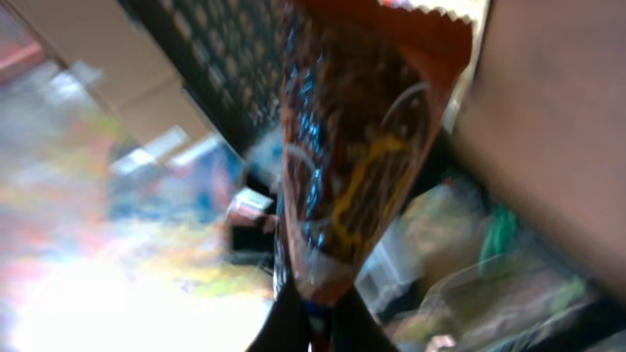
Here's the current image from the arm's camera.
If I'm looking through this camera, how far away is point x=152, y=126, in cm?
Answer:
The depth is 88.4 cm.
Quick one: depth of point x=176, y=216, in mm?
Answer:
It's about 1074 mm away.
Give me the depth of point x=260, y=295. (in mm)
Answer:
1414 mm from the camera.
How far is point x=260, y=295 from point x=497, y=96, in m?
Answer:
It's about 1.348 m.
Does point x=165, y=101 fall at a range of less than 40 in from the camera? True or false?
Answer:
true
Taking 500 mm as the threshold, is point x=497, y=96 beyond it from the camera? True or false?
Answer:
false
